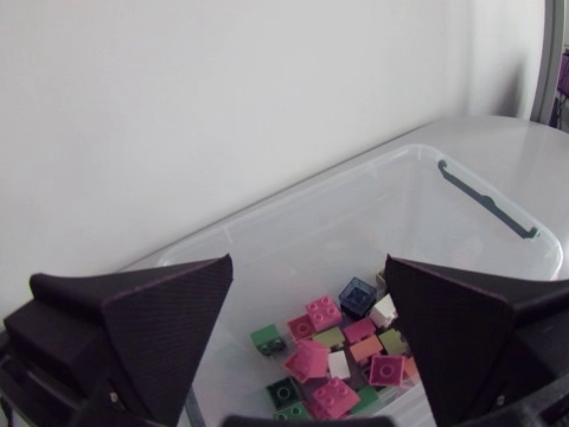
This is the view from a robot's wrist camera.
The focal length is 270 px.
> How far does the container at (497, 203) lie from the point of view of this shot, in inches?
7.1 in from the camera.
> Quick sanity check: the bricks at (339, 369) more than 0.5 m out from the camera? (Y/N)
N
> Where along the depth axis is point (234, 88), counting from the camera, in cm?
Depth: 38.3 cm.
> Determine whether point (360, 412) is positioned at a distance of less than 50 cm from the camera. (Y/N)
Y
